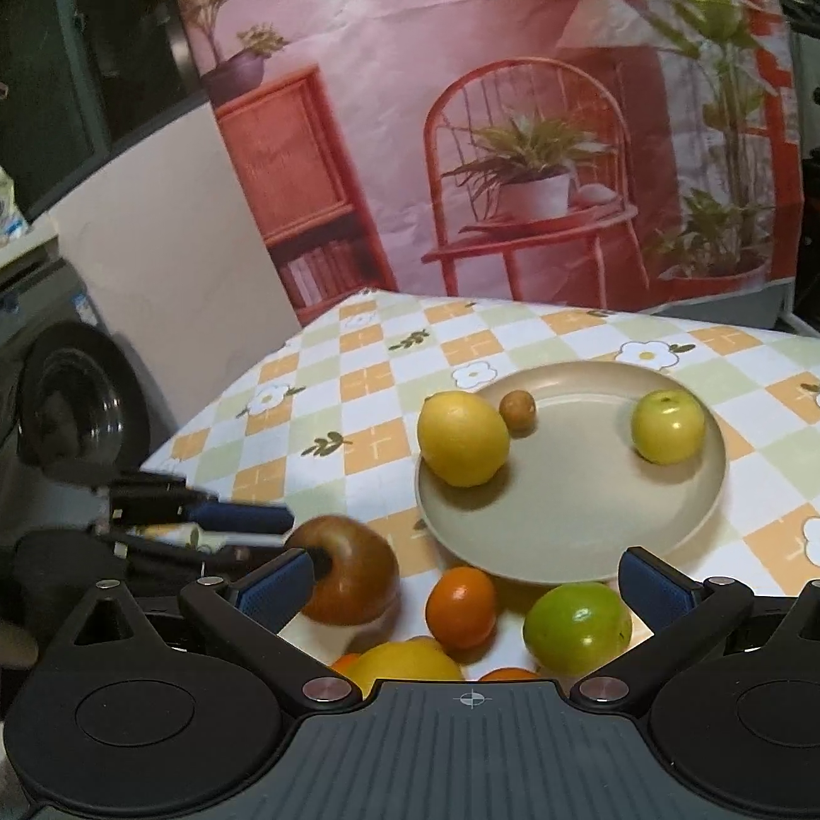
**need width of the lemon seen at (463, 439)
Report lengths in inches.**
About 2.2 inches, judging by the image.

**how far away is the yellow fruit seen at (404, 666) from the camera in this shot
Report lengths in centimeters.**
Estimated at 16.4 centimeters.

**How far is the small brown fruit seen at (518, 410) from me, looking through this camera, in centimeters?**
Somewhere near 33.0 centimeters.

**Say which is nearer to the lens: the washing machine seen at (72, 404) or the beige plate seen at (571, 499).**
The beige plate is in front.

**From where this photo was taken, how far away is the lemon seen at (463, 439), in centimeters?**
The lemon seen at (463, 439) sits about 28.1 centimeters away.

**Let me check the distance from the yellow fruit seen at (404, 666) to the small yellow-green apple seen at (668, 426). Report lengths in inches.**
~7.7 inches

